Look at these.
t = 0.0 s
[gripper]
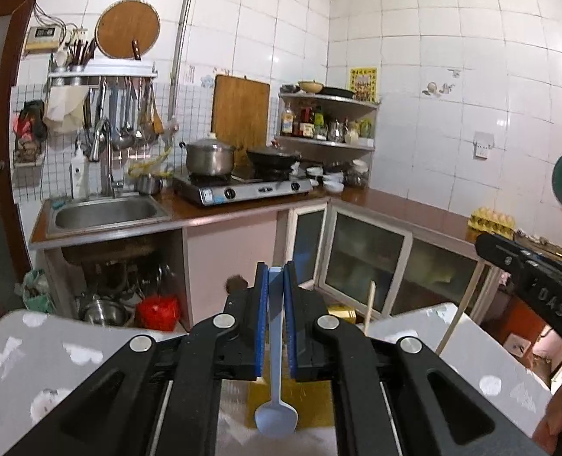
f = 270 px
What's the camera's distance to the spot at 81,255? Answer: 2.6 ft
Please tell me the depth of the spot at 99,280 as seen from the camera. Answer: 3.9 ft
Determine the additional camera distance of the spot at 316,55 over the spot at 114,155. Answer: 2.5 ft
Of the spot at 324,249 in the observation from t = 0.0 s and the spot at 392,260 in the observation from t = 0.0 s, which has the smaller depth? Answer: the spot at 392,260 in the observation from t = 0.0 s
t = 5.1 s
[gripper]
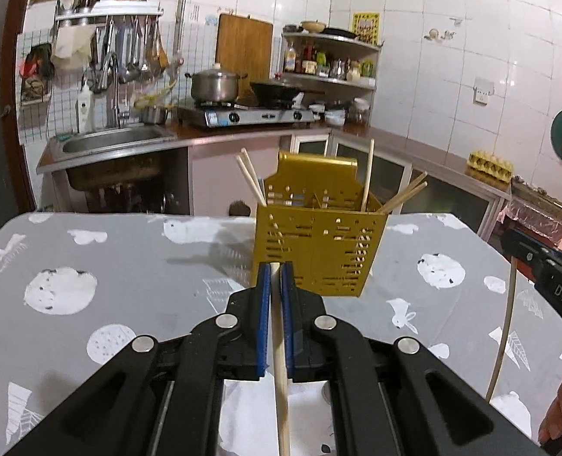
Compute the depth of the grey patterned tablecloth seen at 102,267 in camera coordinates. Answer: 1.1 ft
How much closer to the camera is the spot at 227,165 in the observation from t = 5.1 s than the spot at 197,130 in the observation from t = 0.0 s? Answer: 0.8 ft
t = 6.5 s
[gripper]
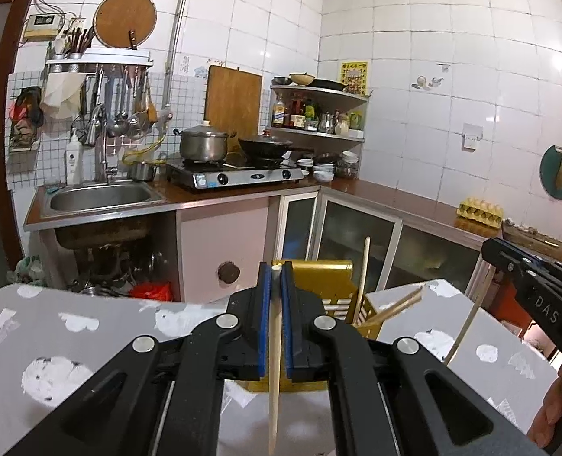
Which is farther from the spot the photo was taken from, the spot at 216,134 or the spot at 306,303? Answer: the spot at 216,134
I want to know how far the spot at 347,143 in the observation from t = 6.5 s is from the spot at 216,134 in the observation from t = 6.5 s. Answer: 4.0 ft
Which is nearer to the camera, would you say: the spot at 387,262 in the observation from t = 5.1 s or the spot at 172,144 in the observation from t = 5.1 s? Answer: the spot at 387,262 in the observation from t = 5.1 s
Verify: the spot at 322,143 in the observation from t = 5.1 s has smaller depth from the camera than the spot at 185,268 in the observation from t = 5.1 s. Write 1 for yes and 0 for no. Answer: 0
